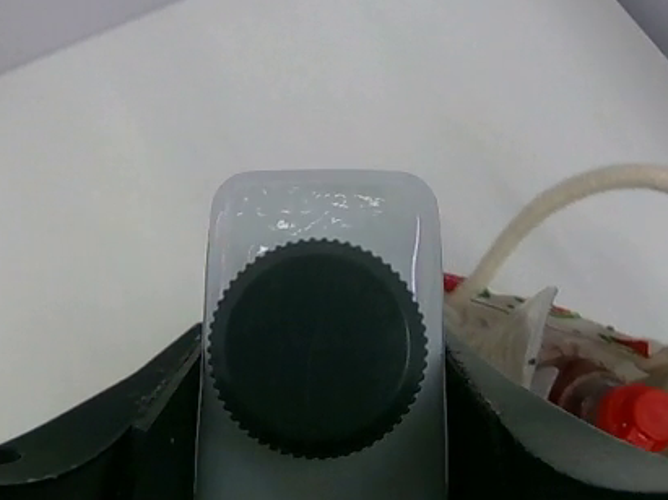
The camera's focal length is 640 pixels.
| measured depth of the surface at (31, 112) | 51.8 cm |
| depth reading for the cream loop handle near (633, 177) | 25.2 cm |
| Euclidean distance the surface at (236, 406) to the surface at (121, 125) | 46.8 cm |
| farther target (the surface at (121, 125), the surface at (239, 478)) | the surface at (121, 125) |
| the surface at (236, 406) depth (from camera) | 10.0 cm |
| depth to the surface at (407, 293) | 10.4 cm |
